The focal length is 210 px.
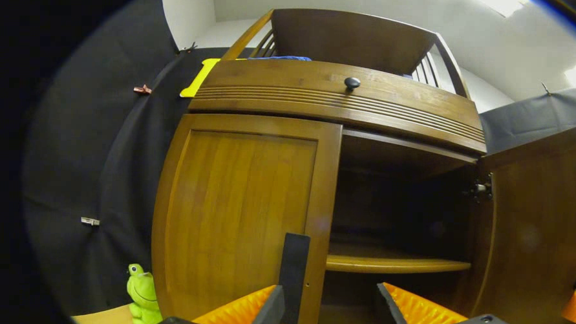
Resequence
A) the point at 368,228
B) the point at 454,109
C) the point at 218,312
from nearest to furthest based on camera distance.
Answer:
the point at 218,312, the point at 454,109, the point at 368,228

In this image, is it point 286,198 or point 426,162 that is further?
point 426,162

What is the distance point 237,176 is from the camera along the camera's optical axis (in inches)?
11.95

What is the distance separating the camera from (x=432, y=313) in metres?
0.061

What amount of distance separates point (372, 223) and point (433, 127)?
42.2cm

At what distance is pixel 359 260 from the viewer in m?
0.268

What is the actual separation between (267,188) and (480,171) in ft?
1.276

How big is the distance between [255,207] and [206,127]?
0.582 feet

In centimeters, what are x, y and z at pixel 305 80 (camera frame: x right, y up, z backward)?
(2.5, 17.1, -35.5)

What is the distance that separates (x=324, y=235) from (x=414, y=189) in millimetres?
449

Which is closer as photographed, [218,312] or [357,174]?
[218,312]

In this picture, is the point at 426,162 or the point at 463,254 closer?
the point at 463,254

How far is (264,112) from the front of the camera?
0.338 metres

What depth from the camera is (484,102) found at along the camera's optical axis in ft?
3.888

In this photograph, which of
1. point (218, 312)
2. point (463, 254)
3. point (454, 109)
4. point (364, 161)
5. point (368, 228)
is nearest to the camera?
point (218, 312)

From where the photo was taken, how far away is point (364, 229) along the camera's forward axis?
0.589m

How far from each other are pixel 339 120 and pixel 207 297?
1.274 feet

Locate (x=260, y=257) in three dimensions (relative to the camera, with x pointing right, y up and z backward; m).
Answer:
(-0.044, -0.149, -0.260)

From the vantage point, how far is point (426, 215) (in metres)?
0.443

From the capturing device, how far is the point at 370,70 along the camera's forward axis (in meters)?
0.356

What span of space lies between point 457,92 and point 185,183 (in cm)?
65.2

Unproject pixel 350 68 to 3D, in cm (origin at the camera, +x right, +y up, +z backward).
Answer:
(11.3, 21.7, -36.2)

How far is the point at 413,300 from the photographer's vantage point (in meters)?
0.081
